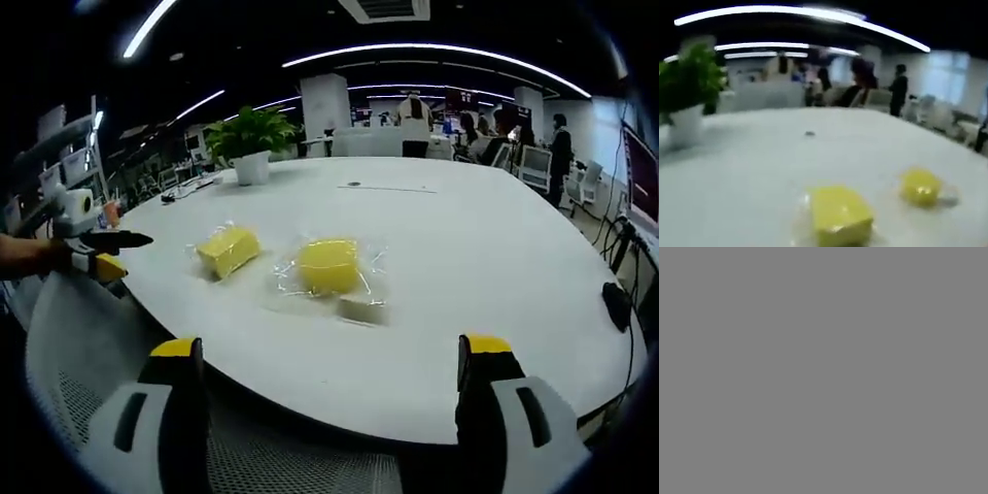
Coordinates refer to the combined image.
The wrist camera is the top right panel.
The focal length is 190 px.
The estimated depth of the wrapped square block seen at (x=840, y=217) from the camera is 0.20 m.
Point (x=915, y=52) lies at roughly 4.92 m from the camera.
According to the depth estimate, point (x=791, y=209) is 0.27 m from the camera.
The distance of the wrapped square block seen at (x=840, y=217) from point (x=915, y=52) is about 5.88 m.
